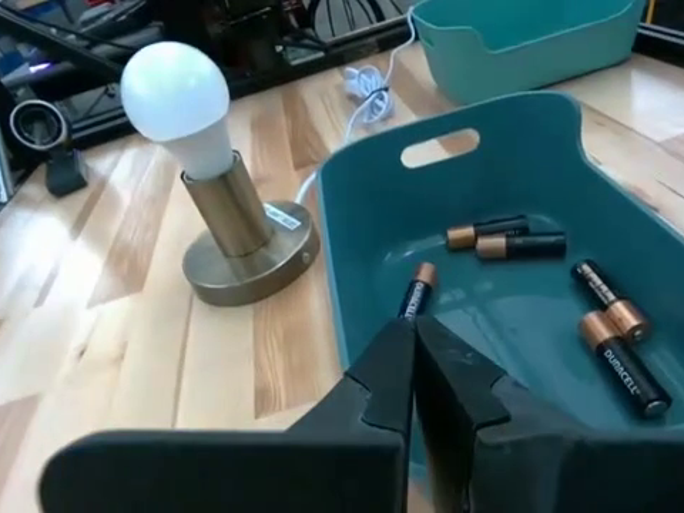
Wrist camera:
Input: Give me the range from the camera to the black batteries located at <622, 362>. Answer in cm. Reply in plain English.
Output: 19.4cm.
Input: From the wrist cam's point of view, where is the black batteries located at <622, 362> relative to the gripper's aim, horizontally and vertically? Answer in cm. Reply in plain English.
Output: The move is 9.8cm right and 5.4cm down.
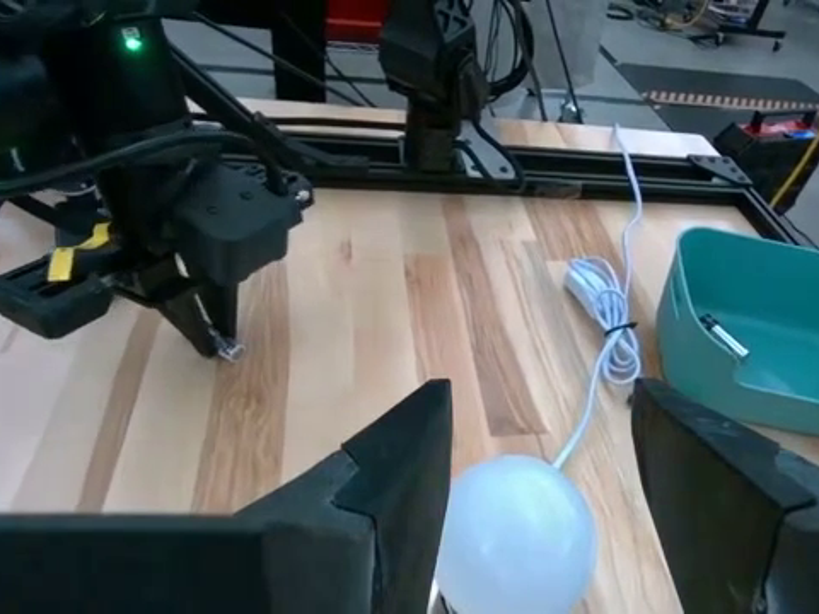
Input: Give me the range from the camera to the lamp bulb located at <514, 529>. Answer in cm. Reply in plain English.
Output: 17.3cm.
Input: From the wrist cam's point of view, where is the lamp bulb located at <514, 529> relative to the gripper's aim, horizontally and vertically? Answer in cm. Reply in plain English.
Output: The move is 0.2cm left and 7.0cm down.
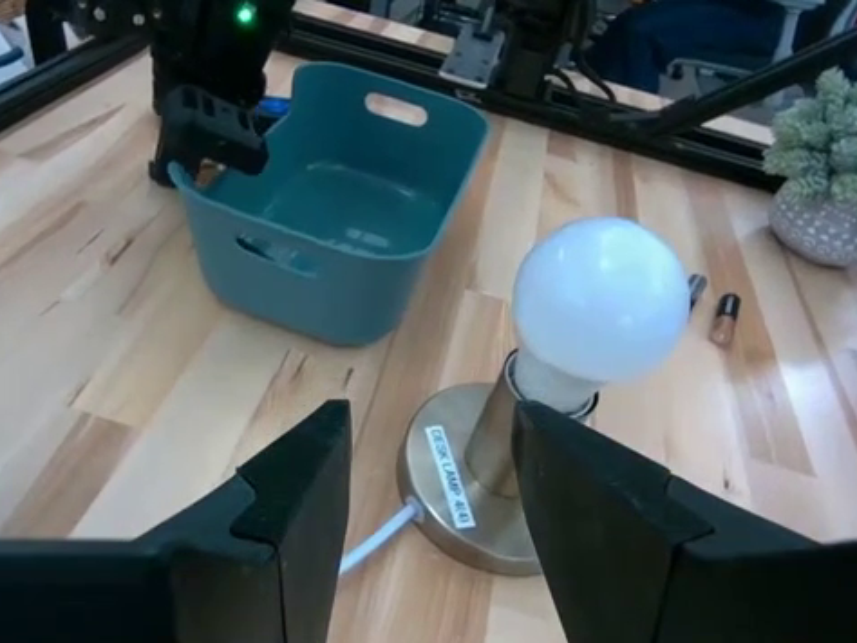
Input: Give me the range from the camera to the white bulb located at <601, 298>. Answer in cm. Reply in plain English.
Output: 18.6cm.
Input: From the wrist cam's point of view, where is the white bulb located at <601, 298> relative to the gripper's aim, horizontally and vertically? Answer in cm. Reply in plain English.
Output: The move is 6.0cm right and 0.2cm up.
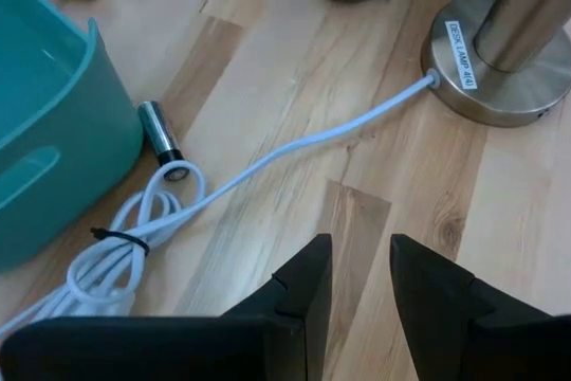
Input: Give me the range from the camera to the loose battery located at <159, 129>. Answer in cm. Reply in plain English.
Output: 19.5cm.
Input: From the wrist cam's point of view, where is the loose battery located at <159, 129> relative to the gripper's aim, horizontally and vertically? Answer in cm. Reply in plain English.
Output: The move is 10.7cm left and 2.3cm up.
